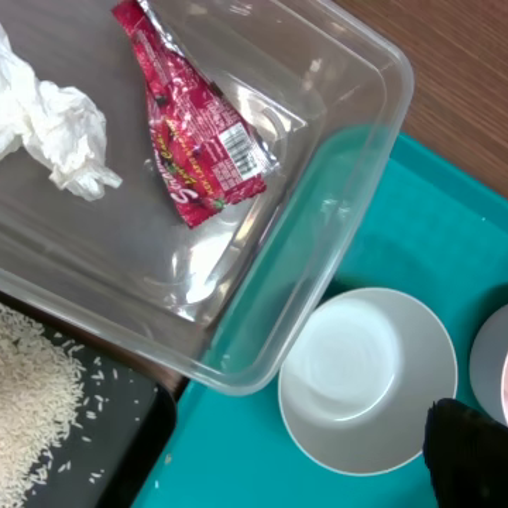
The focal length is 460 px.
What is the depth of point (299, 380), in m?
0.324
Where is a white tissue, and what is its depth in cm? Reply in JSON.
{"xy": [17, 112], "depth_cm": 23.9}
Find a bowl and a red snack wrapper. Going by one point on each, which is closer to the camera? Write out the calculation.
Bowl: pixel (369, 371), depth ≈ 33.2 cm
Red snack wrapper: pixel (212, 155), depth ≈ 28.3 cm
Compare the depths: 28.3 < 33.2
Answer: red snack wrapper
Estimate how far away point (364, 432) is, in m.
0.322
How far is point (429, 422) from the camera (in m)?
0.095
